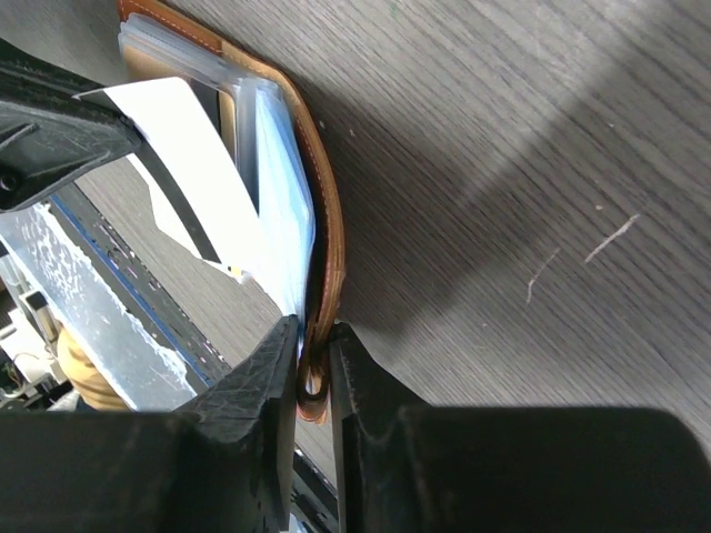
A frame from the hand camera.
> Of the two, the point at 161,184 and the point at 616,305, which is closest to the camera?
the point at 616,305
> The point at 422,68 or the point at 171,288, which one's closer?
the point at 422,68
> Report the depth value at the point at 280,414.
8.7 centimeters
